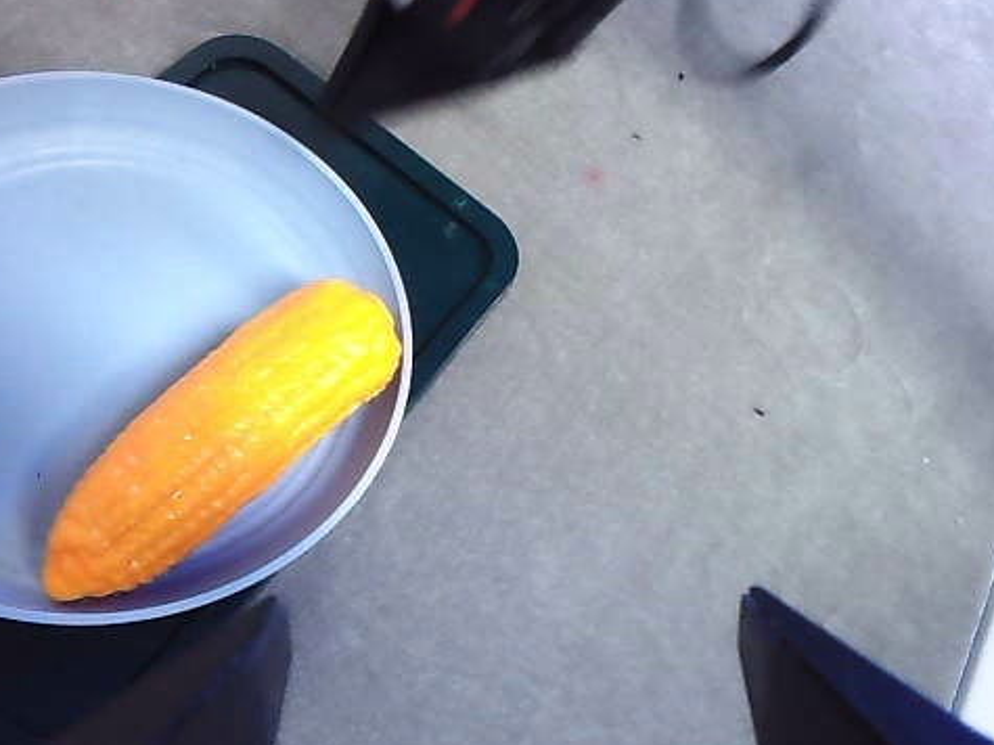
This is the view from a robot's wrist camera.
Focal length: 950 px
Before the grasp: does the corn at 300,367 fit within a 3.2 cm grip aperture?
no

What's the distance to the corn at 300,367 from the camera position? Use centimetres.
about 29.8 cm

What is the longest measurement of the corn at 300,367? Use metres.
about 0.131 m

